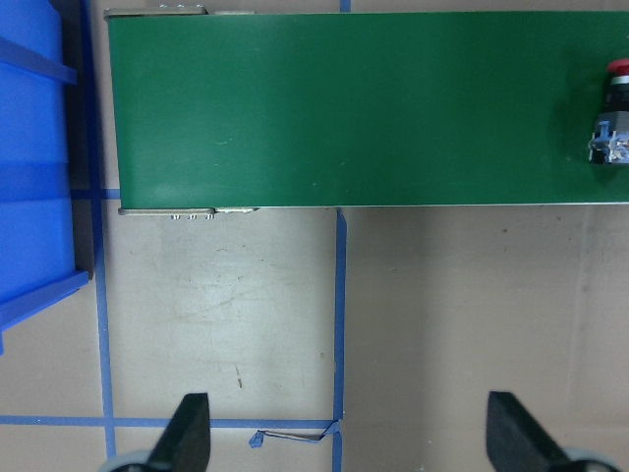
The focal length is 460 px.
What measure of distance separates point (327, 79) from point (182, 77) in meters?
0.12

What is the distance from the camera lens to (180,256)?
17.92 inches

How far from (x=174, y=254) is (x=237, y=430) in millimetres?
197

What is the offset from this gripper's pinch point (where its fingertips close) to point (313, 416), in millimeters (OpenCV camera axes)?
(-17, 130, 319)

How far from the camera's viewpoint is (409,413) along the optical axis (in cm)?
47.8

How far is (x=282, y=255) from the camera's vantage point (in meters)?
0.46

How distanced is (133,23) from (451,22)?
249 millimetres

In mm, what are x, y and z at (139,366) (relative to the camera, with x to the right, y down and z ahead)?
(-184, 133, 472)

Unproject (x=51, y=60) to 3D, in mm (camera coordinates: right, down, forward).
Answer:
(-233, -156, 399)

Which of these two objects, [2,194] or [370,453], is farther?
[370,453]

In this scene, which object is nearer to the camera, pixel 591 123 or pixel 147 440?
pixel 591 123

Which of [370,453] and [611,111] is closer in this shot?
[611,111]

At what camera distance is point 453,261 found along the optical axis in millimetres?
455

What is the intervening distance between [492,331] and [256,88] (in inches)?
12.97

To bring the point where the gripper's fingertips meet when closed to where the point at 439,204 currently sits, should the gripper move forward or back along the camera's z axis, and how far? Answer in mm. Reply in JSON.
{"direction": "forward", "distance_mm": 215}

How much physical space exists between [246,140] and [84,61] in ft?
0.63

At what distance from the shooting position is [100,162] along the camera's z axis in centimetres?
44.1

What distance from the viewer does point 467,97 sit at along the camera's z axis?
365 millimetres

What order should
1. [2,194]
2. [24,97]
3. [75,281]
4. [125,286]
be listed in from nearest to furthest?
[2,194], [24,97], [75,281], [125,286]

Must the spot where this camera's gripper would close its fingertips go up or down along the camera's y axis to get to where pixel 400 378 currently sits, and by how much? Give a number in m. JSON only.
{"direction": "down", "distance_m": 0.088}

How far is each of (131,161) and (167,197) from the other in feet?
0.13

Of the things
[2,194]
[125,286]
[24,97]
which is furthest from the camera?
[125,286]

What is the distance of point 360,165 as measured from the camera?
37.3 centimetres

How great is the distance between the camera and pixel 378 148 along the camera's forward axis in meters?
0.37

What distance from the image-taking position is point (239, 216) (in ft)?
1.48

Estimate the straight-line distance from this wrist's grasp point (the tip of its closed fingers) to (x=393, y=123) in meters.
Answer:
0.26

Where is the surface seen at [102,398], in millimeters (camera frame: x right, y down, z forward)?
(-225, 169, 477)
